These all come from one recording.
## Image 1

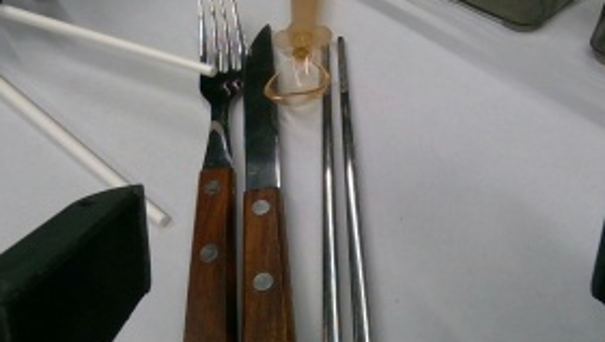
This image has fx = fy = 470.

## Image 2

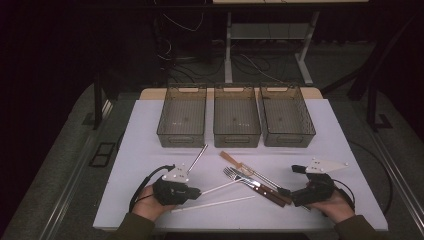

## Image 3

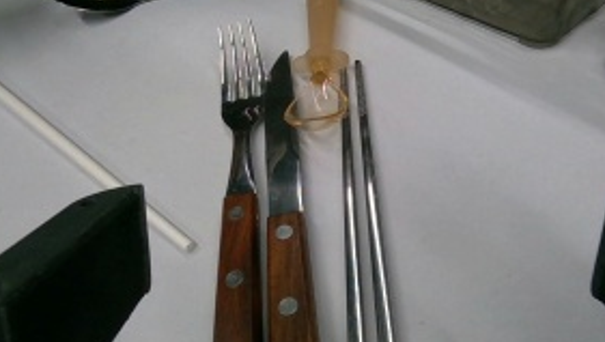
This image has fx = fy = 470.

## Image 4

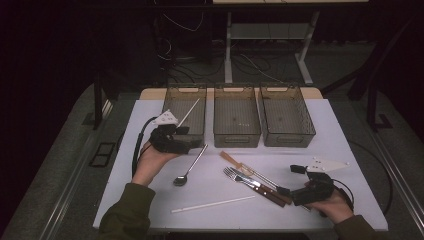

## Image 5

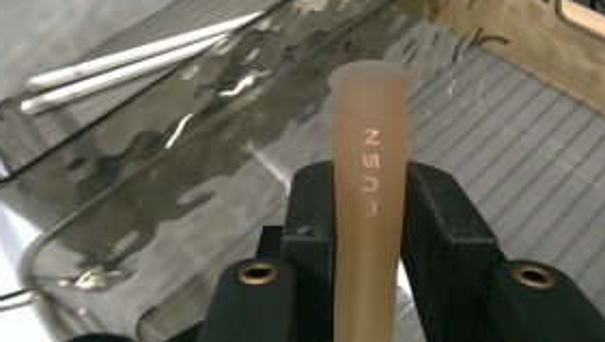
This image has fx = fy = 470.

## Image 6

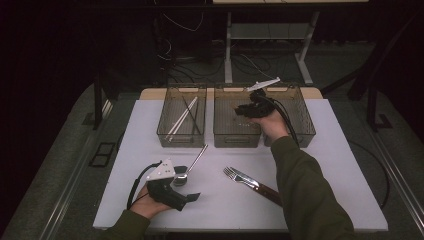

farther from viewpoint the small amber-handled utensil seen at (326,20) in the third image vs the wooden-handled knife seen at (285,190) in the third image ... small amber-handled utensil
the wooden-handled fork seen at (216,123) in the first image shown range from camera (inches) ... 7.5
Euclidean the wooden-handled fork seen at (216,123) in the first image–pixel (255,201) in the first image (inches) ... 1.9
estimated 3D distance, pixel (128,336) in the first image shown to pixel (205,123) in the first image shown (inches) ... 3.6
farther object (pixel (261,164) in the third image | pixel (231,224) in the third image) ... pixel (261,164) in the third image
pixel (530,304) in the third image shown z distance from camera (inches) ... 5.3
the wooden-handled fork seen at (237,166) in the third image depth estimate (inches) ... 7.5
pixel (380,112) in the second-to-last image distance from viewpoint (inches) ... 3.4
